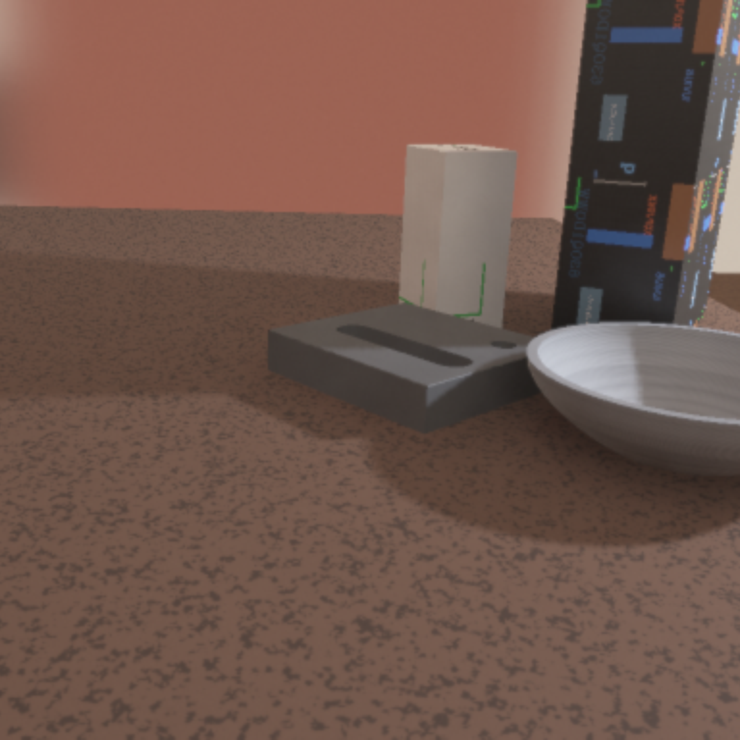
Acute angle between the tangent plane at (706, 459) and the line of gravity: 48°
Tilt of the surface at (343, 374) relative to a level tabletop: 90°
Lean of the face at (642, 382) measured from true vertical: 52°
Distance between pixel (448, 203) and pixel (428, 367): 12.8 cm
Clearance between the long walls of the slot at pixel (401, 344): 1.9 cm
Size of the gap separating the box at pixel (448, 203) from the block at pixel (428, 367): 0.5 cm
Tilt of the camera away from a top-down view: 72°
